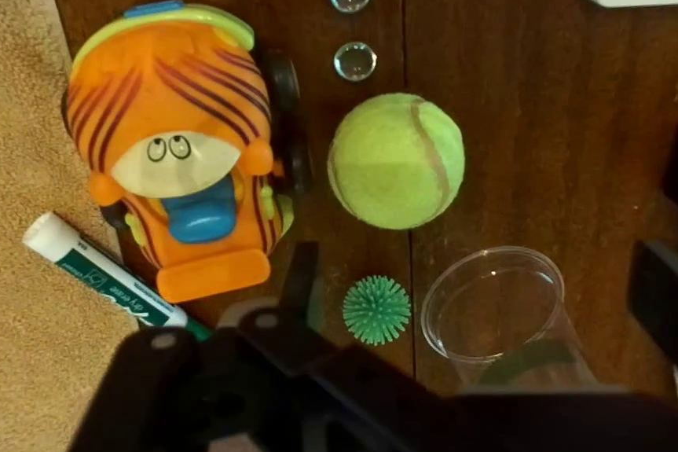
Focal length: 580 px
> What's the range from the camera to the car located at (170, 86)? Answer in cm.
about 21.1 cm
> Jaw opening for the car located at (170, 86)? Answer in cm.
about 9.8 cm
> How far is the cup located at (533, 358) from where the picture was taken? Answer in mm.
about 295 mm
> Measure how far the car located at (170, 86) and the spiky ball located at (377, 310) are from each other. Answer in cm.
about 17.1 cm
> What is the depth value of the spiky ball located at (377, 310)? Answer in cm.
about 32.0 cm
